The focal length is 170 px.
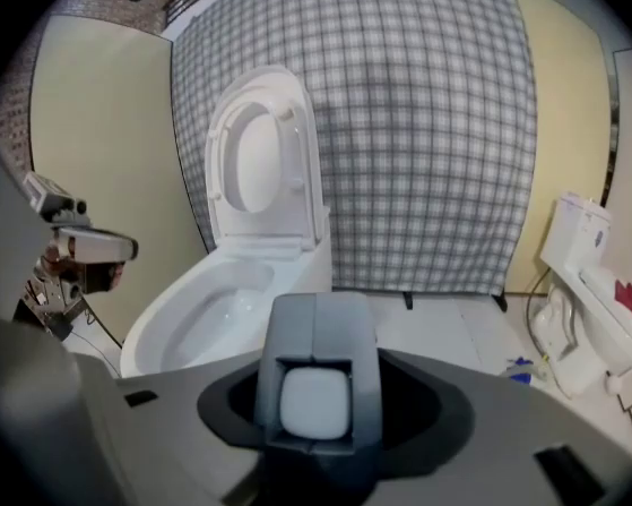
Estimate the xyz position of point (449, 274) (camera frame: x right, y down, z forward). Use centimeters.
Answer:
(65.1, 10.0, 68.9)

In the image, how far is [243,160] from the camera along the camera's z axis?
512mm

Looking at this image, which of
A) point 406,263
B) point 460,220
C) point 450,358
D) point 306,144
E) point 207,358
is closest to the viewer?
point 207,358

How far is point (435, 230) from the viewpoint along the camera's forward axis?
62.4 centimetres

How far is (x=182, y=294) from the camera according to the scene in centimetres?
40.0

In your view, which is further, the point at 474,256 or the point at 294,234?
the point at 474,256

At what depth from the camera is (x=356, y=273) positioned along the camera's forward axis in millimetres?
838

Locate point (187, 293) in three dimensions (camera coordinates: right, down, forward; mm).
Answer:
(-363, 109, 415)

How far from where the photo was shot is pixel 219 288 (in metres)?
0.518

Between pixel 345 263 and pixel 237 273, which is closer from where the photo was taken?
pixel 237 273

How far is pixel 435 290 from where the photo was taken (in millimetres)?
749

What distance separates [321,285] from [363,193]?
0.403 metres

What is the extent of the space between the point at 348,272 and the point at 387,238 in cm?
26.1

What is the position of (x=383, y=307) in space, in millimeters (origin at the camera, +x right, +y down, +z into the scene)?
(343, 275, 797)

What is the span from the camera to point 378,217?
68.1 cm

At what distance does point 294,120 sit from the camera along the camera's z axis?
0.373 m

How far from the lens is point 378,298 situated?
86.0 cm

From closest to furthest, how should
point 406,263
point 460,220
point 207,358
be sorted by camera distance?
1. point 207,358
2. point 460,220
3. point 406,263

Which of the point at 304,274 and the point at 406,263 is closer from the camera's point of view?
the point at 304,274

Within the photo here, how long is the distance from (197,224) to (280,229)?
3.378 feet

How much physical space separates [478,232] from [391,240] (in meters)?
0.403

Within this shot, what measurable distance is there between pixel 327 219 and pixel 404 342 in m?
0.594

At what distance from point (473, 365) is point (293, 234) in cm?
84.5
